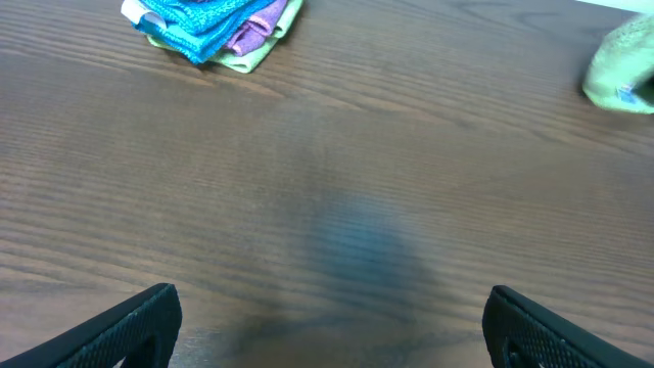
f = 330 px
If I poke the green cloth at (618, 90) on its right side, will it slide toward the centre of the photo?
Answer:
yes
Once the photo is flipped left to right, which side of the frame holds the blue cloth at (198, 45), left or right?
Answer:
right
